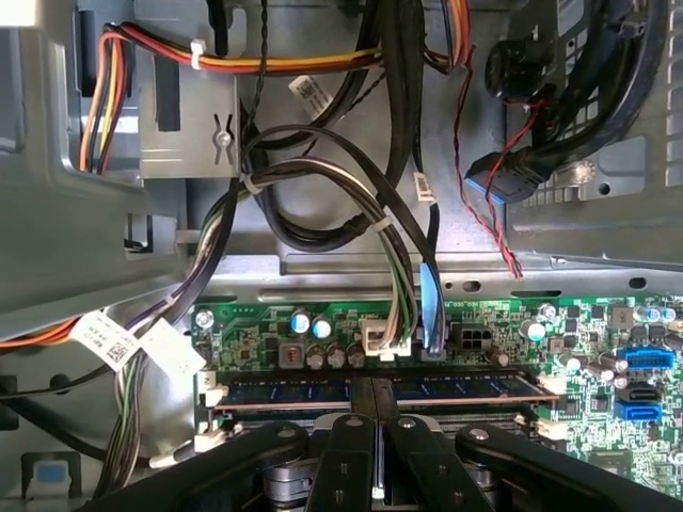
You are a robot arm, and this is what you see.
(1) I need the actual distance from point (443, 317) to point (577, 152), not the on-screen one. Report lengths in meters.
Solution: 0.075 meters
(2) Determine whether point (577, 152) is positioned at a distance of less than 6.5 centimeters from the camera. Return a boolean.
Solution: false
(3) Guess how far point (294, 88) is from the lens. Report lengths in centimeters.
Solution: 18.0 centimeters
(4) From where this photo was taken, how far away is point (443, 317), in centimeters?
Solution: 16.8 centimeters
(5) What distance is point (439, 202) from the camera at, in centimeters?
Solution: 20.5 centimeters
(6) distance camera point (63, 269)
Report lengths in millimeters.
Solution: 99 millimeters
